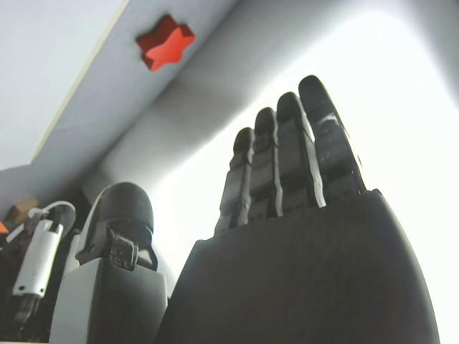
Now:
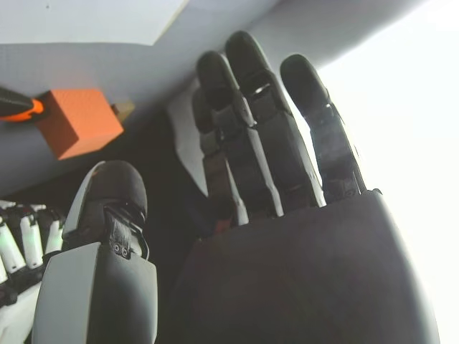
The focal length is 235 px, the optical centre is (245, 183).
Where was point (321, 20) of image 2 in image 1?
[192, 111]
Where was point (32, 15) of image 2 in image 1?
out of view
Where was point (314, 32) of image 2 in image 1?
[189, 120]
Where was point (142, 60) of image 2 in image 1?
[26, 172]
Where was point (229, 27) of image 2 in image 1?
[113, 126]
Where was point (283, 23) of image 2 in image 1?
[163, 114]
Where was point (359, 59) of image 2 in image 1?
[229, 138]
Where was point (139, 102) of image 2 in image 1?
[43, 195]
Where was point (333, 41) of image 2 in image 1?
[206, 126]
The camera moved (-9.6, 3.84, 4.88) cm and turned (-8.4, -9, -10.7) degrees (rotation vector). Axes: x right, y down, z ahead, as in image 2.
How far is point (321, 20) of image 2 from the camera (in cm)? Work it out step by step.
Same point in image 1: (192, 111)
Lens distortion: small
Corrected for the turn = (192, 111) rotated by (8.4, 9, 10.7) degrees = (246, 67)
Shift in x = 246 - 321 = -75 px
Pixels from centre = 246 - 245 = 1 px
Depth = (focal length · move right - pixels from centre · move ahead) / shift = (235 · (-9.6) - 1 · 4.88) / (-75) = (-2256 - 4.88) / (-75) = -2260.88 / (-75) = 30.1 cm
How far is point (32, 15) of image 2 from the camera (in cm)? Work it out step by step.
Same point in image 1: out of view, so can't triangulate
Depth by eye ≈ 14.3 cm
